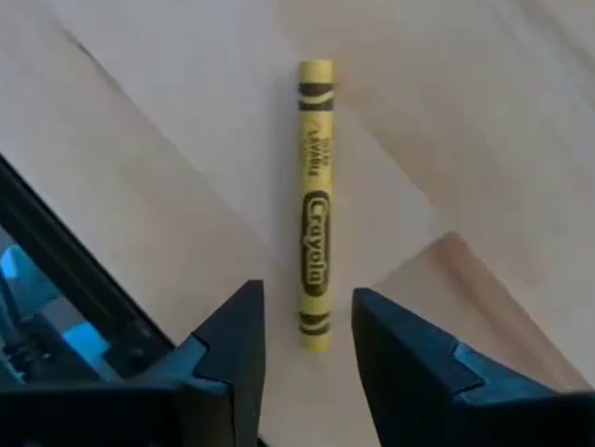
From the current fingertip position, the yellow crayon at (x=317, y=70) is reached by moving 2 millimetres left, 54 millimetres up and 14 millimetres forward.
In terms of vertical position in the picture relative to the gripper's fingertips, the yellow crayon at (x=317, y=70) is further up.
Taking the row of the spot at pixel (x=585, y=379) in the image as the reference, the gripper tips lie above it.
